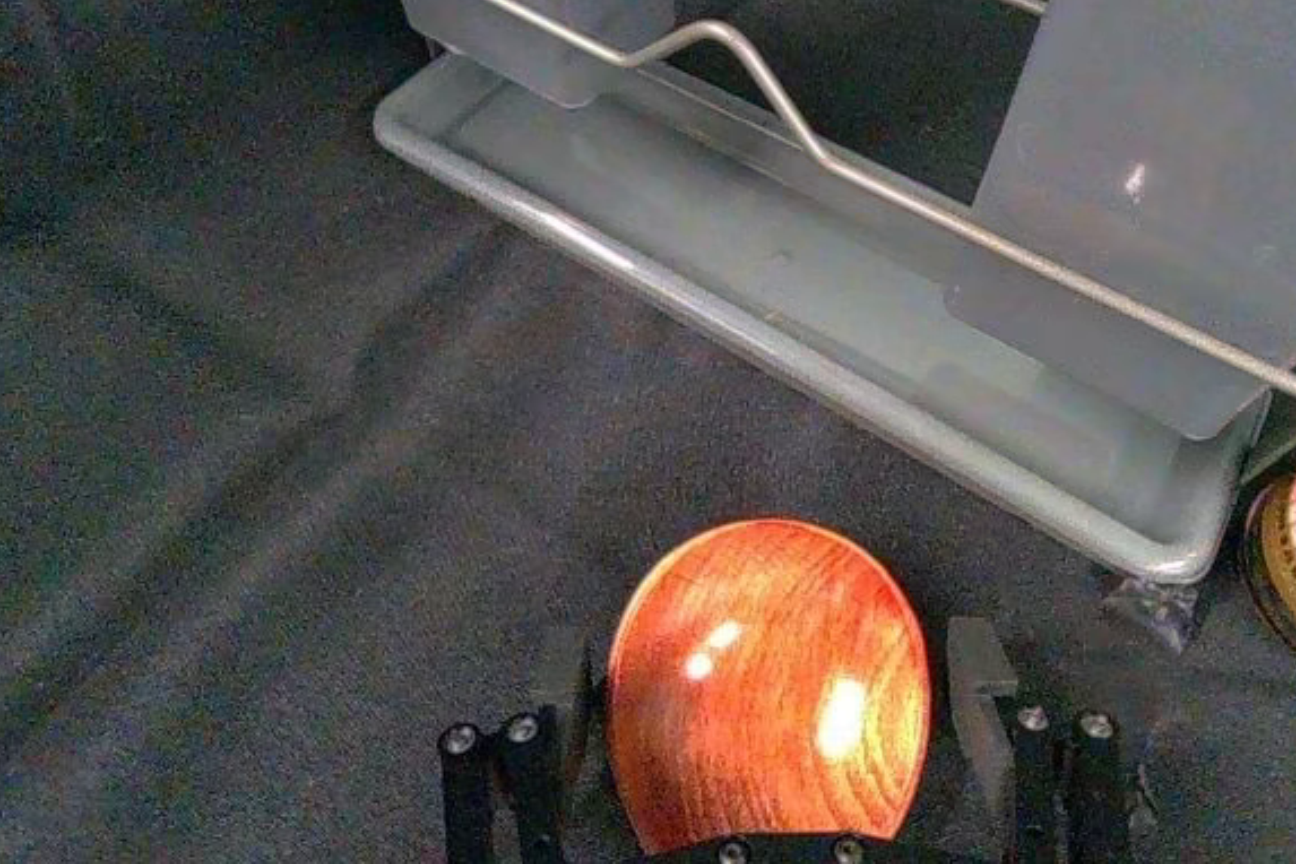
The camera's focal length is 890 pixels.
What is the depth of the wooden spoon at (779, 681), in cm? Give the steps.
Real span ≈ 6.0 cm
Edges: (607, 693), (927, 671)
Apparent span = √((927 − 607)² + (693 − 671)²) = 321 px
Depth = focal length × real span / apparent span = 890 × 6.0 / 321 = 16.6 cm
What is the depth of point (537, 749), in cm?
12.4
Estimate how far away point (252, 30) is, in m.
0.29
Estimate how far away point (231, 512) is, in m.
0.21
